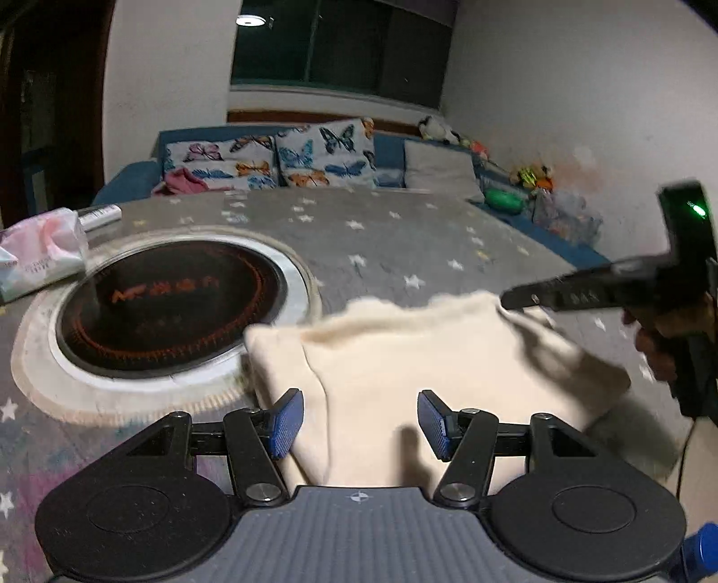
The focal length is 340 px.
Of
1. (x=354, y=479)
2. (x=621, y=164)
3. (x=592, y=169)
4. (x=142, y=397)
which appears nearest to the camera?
(x=354, y=479)

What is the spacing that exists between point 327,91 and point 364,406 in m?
2.729

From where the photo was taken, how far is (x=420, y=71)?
2.519m

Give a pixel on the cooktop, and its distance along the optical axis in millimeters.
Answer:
(171, 305), 262 millimeters

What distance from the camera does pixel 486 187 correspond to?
229.9 cm

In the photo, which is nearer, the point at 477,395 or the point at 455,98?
the point at 477,395

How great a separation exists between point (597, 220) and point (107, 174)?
9.801ft

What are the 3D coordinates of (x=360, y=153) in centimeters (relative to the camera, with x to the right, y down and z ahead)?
(-0.7, -97.5, 184.7)

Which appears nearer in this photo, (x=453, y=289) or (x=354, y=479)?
(x=354, y=479)

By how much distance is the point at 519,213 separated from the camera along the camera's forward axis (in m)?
2.032

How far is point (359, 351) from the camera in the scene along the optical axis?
0.702 feet

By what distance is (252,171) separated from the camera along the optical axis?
1.587 metres

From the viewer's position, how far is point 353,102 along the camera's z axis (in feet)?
7.530

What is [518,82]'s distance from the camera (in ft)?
6.420

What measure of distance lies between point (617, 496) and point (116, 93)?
221.2 cm

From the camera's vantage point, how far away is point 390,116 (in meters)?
2.488

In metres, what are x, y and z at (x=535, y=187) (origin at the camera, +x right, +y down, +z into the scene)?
(1.223, -0.903, 2.006)

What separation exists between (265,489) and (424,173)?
229.9cm
